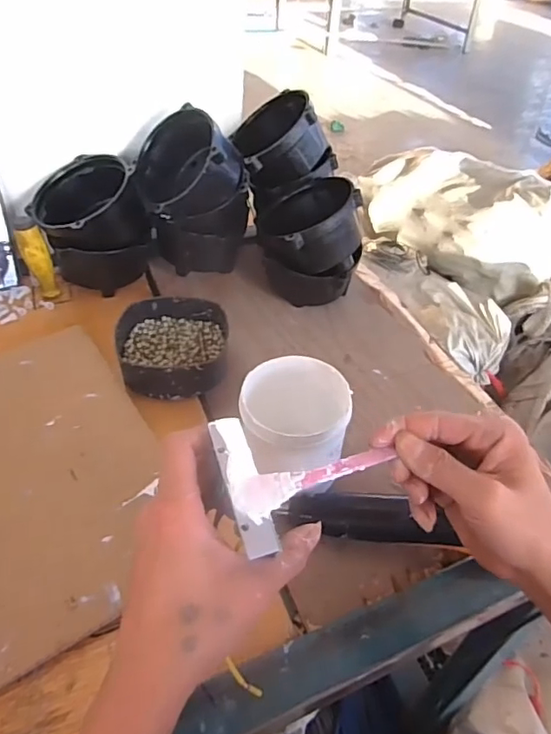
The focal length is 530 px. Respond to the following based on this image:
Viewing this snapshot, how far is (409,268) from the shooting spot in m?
1.597

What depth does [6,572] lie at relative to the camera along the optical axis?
0.430m

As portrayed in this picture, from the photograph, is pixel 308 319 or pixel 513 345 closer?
pixel 308 319

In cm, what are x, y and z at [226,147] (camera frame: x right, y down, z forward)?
(-5.7, -26.1, 61.9)

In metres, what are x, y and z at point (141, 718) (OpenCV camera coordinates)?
(-0.063, 0.166, 0.257)

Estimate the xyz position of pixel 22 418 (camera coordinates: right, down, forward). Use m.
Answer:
(-0.249, 0.048, 0.533)

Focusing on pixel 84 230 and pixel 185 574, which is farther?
pixel 84 230

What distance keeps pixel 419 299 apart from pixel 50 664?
53.03 inches

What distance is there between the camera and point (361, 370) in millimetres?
634

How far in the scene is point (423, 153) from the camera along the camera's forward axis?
1.782 meters

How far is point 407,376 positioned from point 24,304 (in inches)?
19.13

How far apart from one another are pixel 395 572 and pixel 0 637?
0.309 meters

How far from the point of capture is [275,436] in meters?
0.433

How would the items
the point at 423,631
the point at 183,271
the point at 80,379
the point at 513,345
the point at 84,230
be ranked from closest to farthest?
the point at 423,631 → the point at 80,379 → the point at 84,230 → the point at 183,271 → the point at 513,345

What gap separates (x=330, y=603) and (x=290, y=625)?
4.1 centimetres

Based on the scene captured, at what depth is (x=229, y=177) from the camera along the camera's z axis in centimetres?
63.3

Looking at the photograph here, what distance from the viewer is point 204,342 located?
60.8 cm

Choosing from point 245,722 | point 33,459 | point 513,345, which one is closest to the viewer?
point 245,722

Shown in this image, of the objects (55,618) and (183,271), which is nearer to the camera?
(55,618)

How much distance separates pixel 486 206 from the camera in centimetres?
156.4

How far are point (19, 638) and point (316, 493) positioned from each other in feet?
0.828

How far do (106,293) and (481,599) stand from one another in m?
0.557

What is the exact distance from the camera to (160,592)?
273mm
